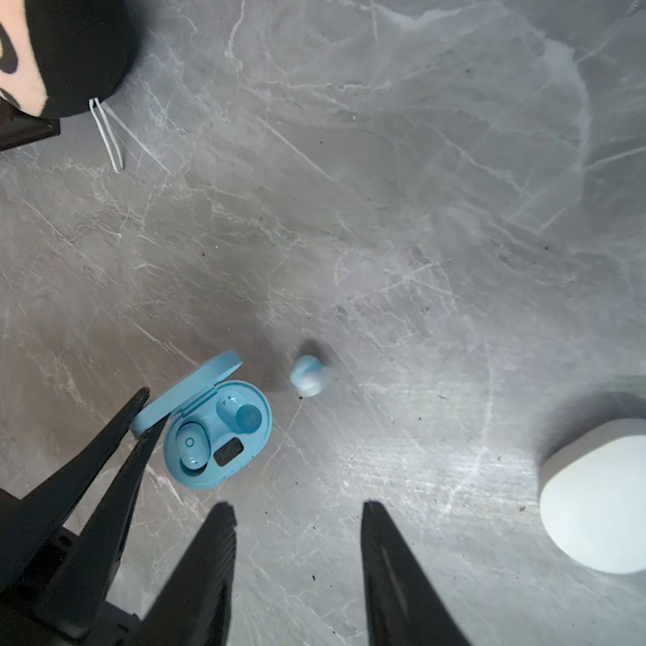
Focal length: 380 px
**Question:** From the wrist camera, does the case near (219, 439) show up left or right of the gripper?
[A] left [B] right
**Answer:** [A] left

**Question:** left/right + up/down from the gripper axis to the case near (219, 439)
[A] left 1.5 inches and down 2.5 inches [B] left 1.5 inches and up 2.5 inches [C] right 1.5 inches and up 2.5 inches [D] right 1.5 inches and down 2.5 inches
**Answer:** [A] left 1.5 inches and down 2.5 inches

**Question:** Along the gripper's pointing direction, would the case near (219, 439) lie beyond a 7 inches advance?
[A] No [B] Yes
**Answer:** [A] No

